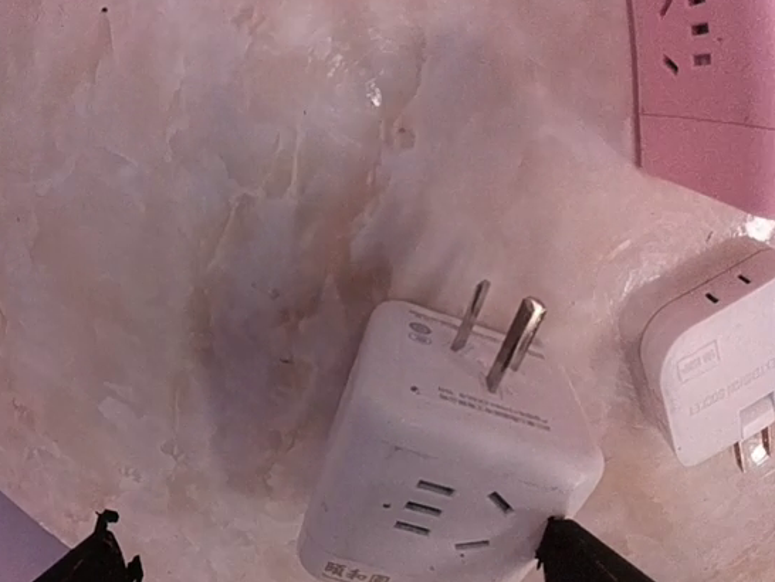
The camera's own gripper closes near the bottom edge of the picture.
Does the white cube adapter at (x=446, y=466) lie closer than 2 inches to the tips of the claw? Yep
